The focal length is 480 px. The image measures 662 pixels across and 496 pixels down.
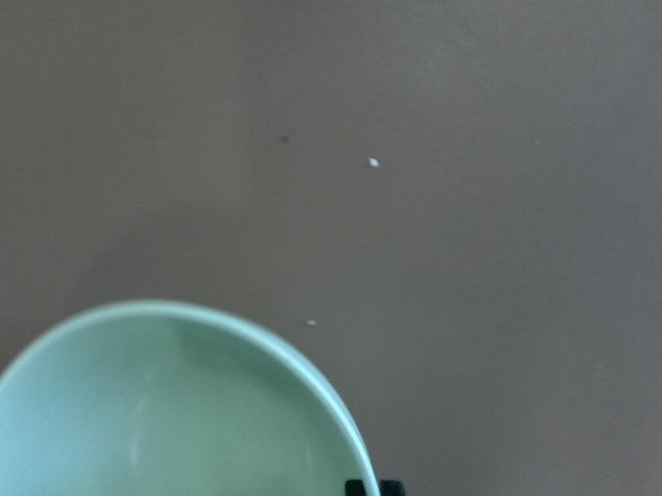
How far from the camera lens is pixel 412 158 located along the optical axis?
0.617ft

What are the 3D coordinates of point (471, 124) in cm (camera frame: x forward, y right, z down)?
(18.5, 5.4, -4.7)

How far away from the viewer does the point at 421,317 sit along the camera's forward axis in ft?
0.621

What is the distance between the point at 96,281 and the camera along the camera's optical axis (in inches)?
8.05

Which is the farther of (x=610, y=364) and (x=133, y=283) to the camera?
(x=133, y=283)

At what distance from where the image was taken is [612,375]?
0.182m

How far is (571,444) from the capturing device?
0.603 ft

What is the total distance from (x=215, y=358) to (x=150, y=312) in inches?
1.16

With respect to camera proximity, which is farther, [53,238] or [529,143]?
[53,238]

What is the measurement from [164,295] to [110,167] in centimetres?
5.9

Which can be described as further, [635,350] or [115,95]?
[115,95]

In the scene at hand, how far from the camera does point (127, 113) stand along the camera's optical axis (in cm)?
20.1

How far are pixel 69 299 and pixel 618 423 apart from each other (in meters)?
0.228

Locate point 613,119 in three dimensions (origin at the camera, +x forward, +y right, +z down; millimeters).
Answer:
(179, 106, -48)

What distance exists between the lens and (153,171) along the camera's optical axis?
0.657 feet

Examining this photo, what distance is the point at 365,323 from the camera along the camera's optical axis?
7.54 inches

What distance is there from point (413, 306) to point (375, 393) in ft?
0.125

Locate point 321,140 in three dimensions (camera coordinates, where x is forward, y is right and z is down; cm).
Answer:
(19.2, -0.4, -4.3)

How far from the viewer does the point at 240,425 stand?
18.3 centimetres

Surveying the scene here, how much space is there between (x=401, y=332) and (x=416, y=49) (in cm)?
11.2

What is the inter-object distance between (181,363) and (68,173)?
0.319 ft
